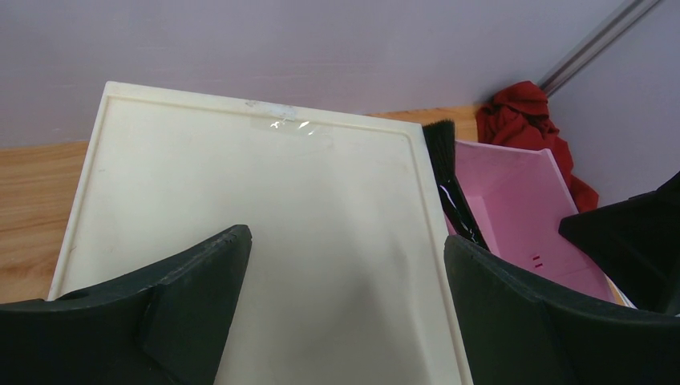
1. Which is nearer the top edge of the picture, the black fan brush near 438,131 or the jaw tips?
The black fan brush near 438,131 is closer to the top edge than the jaw tips.
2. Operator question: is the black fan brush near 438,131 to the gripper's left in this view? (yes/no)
No
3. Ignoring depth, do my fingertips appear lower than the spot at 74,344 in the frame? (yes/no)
No.
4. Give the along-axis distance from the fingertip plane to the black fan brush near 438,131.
Roughly 3.5 in ahead of the tips.
